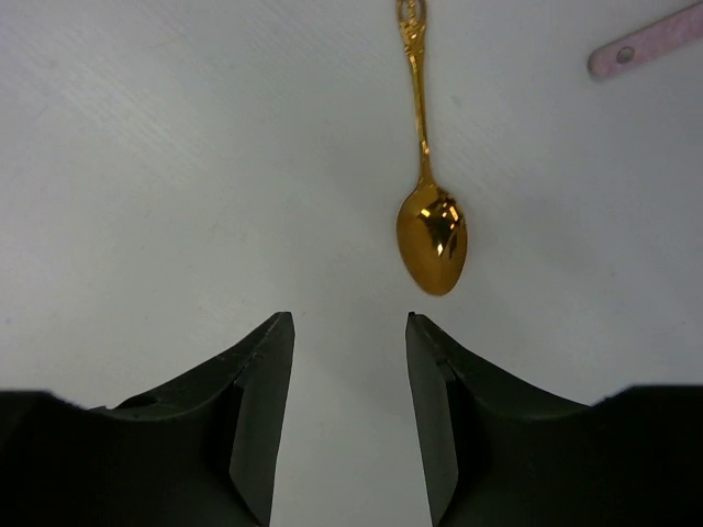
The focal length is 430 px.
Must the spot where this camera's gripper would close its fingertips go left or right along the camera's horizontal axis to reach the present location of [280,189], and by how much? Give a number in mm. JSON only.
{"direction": "left", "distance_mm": 34}

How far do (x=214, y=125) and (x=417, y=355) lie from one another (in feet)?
0.492

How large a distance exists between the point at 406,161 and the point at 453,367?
0.449 feet

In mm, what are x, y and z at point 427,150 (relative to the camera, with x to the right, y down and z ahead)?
(38, -52, 205)

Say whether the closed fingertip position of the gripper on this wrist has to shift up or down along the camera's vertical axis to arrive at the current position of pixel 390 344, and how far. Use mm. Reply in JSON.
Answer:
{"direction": "down", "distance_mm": 29}

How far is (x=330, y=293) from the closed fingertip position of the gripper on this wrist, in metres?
0.100

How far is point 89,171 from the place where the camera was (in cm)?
22.3

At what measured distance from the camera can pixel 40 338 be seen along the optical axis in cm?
28.0

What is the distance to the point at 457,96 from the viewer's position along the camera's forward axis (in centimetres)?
19.4

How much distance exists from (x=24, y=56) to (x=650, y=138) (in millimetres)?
291

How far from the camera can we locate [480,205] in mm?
218

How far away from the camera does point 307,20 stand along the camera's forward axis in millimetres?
183

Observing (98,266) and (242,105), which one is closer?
(242,105)

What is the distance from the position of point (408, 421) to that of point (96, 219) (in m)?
0.230

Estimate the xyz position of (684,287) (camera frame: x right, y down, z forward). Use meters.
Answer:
(0.183, 0.014, 0.232)

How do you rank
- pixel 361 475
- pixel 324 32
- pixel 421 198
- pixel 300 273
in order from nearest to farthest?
pixel 324 32
pixel 421 198
pixel 300 273
pixel 361 475

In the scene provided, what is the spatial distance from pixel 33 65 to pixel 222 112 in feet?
0.295

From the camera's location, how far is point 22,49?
7.74 inches

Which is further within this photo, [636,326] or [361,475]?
[361,475]

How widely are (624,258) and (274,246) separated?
186 mm

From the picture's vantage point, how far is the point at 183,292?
255 mm

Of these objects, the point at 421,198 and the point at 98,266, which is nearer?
the point at 421,198

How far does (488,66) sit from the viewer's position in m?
0.187

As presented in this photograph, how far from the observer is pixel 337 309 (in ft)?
0.831

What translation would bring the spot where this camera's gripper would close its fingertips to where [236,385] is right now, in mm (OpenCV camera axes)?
(-21, 3, -66)

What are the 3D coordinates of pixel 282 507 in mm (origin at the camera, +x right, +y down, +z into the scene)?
(-53, 201, 351)

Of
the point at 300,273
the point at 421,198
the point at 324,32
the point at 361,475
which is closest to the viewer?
the point at 324,32
